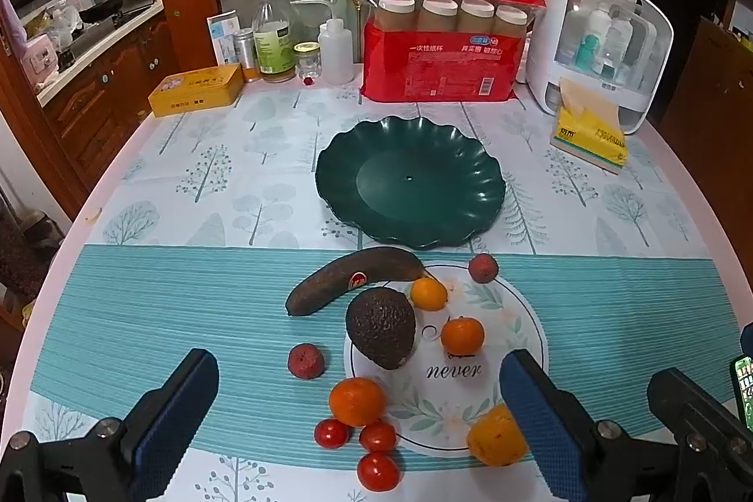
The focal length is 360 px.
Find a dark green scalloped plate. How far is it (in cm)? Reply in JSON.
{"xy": [416, 184], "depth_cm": 45.3}
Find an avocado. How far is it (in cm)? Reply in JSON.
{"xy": [381, 315], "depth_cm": 29.0}
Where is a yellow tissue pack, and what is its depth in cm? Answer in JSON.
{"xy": [588, 132], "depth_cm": 46.5}
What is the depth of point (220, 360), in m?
0.325
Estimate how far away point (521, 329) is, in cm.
33.5
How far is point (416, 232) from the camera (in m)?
0.398
